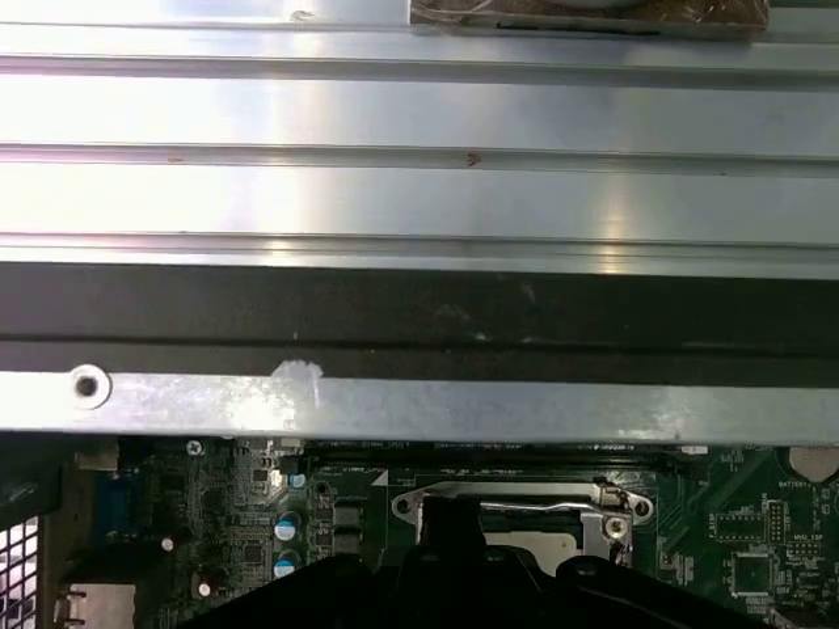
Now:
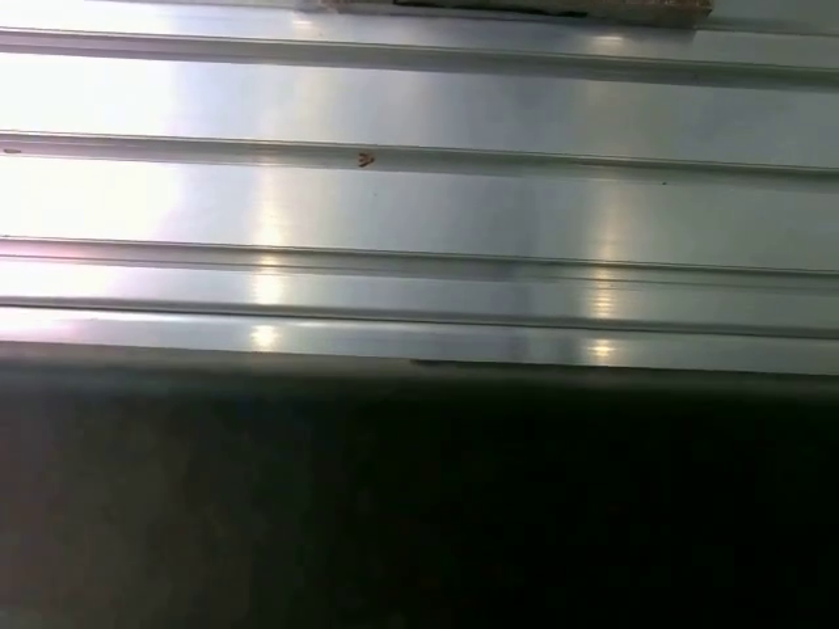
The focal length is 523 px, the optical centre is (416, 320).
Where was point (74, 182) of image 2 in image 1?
[235, 184]
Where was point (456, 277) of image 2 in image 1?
[552, 256]
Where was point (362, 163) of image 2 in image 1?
[470, 162]
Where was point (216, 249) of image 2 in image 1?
[354, 237]
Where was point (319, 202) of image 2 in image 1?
[438, 196]
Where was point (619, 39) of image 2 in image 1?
[687, 53]
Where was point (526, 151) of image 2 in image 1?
[609, 150]
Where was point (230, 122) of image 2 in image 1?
[363, 130]
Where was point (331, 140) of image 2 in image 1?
[448, 144]
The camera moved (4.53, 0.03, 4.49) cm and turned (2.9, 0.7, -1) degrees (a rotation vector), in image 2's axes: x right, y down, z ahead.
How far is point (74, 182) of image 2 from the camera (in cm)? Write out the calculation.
Same point in image 1: (235, 184)
Lens distortion: small
With the camera's turn undone = (235, 184) rotated by (-2.9, -0.7, 1) degrees = (232, 208)
Parallax in x = 232 - 74 = 158 px
Pixels from centre = 232 - 416 = -184 px
Depth = (focal length · move right - pixels from centre · move ahead) / parallax = (523 · 4.53 - (-184) · 4.49) / 158 = (2369.19 - (-826.16)) / 158 = 3195.35 / 158 = 20.2 cm
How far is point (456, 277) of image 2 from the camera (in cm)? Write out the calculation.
Same point in image 1: (552, 256)
Lens distortion: small
With the camera's turn undone = (552, 256) rotated by (-2.9, -0.7, 1) degrees = (545, 285)
Parallax in x = 545 - 456 = 89 px
Pixels from centre = 545 - 416 = 129 px
Depth = (focal length · move right - pixels from centre · move ahead) / parallax = (523 · 4.53 - 129 · 4.49) / 89 = (2369.19 - 579.21) / 89 = 1789.98 / 89 = 20.1 cm
